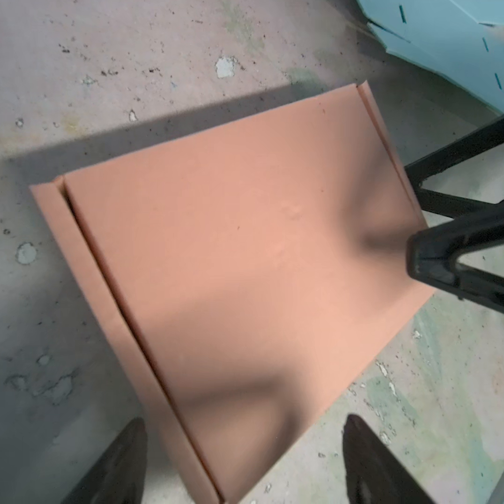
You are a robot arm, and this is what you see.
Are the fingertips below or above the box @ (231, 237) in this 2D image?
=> below
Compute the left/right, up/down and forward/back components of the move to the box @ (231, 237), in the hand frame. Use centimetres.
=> 0.3 left, 4.1 up and 3.9 forward
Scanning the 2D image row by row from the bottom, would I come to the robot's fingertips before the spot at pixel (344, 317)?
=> yes
